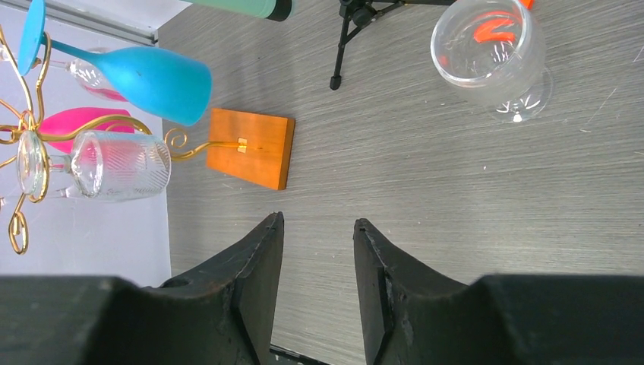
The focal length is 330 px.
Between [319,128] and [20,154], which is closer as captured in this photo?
[20,154]

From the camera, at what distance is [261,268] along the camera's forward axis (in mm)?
92

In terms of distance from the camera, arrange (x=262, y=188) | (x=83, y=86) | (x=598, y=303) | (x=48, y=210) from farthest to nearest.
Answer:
(x=48, y=210)
(x=262, y=188)
(x=83, y=86)
(x=598, y=303)

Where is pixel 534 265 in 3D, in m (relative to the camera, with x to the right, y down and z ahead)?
(0.222, 0.087, 0.344)

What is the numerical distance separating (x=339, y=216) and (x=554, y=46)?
32.8cm

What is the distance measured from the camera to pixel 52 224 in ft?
2.283

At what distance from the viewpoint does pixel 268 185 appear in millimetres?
559

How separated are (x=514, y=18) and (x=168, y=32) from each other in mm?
811

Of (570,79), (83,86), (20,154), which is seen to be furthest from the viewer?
(83,86)

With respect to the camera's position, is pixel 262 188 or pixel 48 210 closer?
pixel 262 188

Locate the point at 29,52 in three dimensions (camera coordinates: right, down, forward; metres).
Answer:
(-0.260, -0.116, 0.288)

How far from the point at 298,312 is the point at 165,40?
2.311 feet

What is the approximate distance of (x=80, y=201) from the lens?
0.739 metres

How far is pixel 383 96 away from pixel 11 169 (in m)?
0.740

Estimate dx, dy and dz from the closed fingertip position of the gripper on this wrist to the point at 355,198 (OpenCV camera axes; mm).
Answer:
(48, 5, 329)

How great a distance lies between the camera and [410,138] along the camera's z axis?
0.424m

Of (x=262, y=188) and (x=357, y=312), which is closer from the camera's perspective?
(x=357, y=312)

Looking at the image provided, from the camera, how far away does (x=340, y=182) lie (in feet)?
1.615

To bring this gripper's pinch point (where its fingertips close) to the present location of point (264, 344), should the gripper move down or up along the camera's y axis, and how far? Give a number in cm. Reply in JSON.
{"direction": "down", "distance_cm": 3.2}

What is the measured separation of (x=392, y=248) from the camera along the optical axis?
100 millimetres

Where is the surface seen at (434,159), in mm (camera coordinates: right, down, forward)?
(136, -30, 406)

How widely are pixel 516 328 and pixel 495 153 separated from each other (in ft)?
1.241

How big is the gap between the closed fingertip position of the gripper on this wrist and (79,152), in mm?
282

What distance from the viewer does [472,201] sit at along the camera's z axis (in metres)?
0.380

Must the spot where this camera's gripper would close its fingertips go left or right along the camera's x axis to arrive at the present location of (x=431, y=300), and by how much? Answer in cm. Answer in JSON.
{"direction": "right", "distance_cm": 1.8}

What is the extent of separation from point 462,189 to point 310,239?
0.250m

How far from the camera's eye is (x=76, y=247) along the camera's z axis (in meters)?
0.728
